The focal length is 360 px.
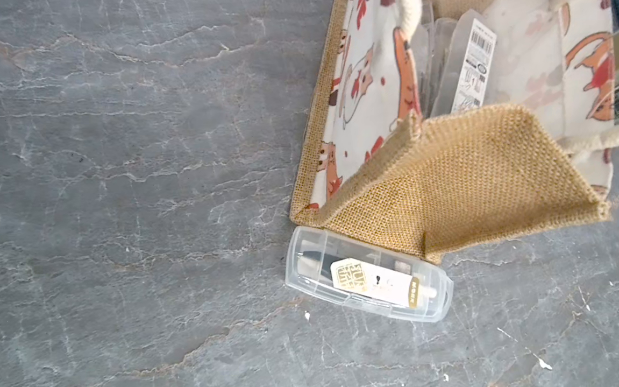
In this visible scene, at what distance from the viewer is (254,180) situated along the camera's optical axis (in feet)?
0.893

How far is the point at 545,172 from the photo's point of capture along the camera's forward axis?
17.7 cm

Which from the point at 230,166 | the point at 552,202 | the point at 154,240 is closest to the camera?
the point at 552,202

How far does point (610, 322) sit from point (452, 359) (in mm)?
205

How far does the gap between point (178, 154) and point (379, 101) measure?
15.2 centimetres

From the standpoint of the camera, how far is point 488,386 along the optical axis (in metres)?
0.284

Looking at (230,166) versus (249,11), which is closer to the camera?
(230,166)

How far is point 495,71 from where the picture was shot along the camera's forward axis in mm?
291

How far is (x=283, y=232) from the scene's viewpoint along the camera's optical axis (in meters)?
0.268

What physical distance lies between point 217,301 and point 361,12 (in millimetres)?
192

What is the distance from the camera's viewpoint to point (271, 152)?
283 mm

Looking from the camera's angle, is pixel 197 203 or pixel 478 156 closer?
pixel 478 156

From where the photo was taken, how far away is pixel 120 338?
221mm

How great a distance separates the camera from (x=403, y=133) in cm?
14.5

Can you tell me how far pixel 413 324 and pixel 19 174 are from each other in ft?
0.920

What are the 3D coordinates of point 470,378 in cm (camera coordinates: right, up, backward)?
(13.3, -14.2, -28.1)

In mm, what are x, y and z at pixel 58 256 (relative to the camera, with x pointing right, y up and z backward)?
(-146, -35, -225)

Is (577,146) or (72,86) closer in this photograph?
(577,146)

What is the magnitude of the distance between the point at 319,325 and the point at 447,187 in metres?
0.127

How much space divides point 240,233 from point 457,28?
0.735 feet

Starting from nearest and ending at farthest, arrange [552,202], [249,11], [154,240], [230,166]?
[552,202], [154,240], [230,166], [249,11]

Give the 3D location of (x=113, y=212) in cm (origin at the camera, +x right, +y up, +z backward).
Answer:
(-12.2, -1.2, -24.0)

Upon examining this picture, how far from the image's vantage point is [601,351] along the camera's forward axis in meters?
0.330
